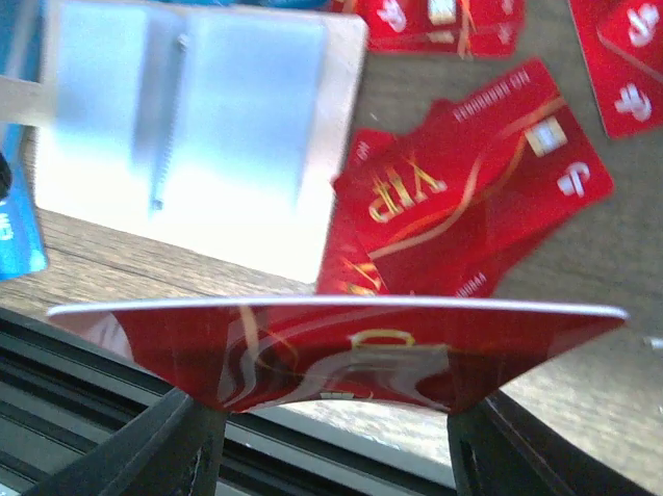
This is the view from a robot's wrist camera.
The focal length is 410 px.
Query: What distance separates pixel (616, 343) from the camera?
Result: Around 0.14 m.
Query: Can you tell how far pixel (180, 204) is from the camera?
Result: Around 0.18 m.
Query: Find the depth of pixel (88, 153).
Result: Around 0.19 m.
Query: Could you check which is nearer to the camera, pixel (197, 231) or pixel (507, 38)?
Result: Pixel (507, 38).
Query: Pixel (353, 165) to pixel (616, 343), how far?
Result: Around 0.11 m.
